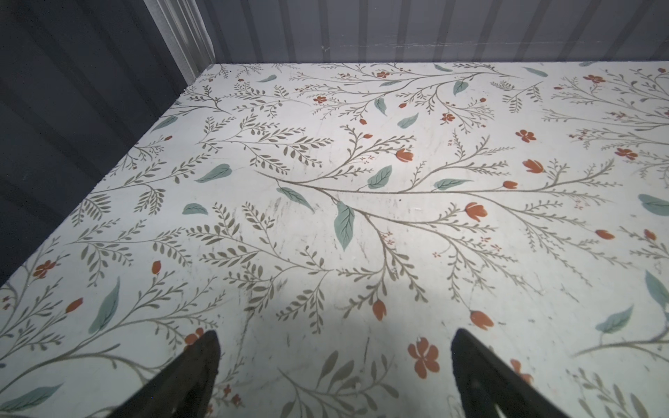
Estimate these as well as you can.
<question>What is the true 3D distance from the spot at (576,102) to the spot at (362,225)? I need it in millimeters. Leave out the unit.</question>
<answer>269</answer>
<question>Checking: how far is the spot at (576,102) from my camera right now? I need it in millimeters. Leave out the unit.</question>
<answer>245</answer>
<question>From this vantage point, how far off is the spot at (240,178)? I need it in millimeters. Leave out the unit.</question>
<answer>211</answer>
<question>Distance of the spot at (167,167) from the lens? I need it in millimeters. Leave out the unit.</question>
<answer>226</answer>
<question>Check the photo: how much farther is the spot at (58,180) than the spot at (362,225)? I need it in millimeters. Leave out the unit.</question>
<answer>59</answer>
<question>Please tell me the depth of the spot at (229,165) as seen from the camera. I need it in millimeters. Leave out the unit.</question>
<answer>222</answer>
